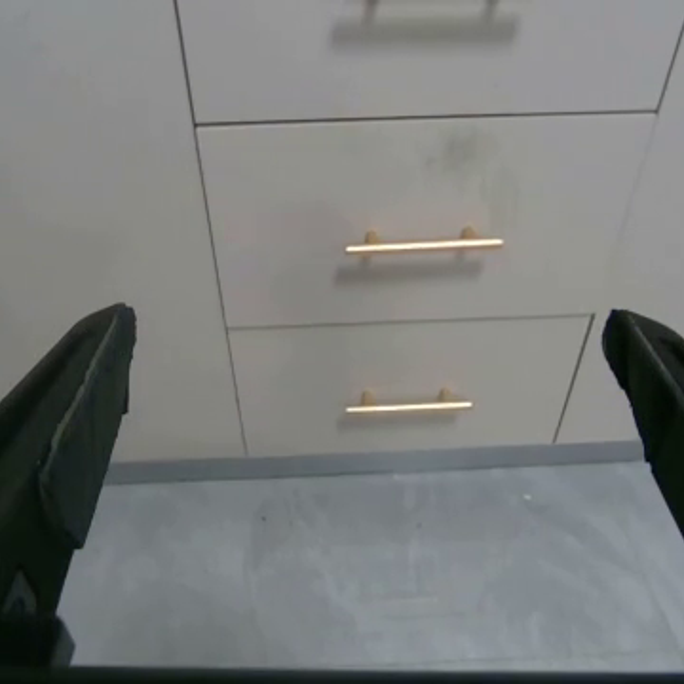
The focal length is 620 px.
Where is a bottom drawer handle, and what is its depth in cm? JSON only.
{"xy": [447, 405], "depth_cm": 79.8}
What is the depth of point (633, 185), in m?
0.612
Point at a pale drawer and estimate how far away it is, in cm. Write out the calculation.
Pixel: (502, 361)
Edge pixels: (240, 393), (568, 379)
Apparent span = √((568 - 240)² + (393 - 379)²) = 328 px
Actual span ≈ 41.5 cm
Depth = focal length × actual span / apparent span = 620 × 41.5 / 328 = 78.4 cm
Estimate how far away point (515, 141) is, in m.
0.575
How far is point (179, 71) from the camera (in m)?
0.515
